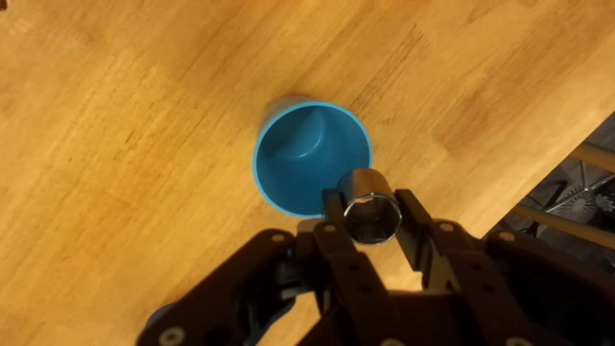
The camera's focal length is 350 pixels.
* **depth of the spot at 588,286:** 10 cm.
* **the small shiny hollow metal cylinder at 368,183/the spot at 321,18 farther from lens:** The spot at 321,18.
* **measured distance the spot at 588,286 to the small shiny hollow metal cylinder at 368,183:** 9 cm.
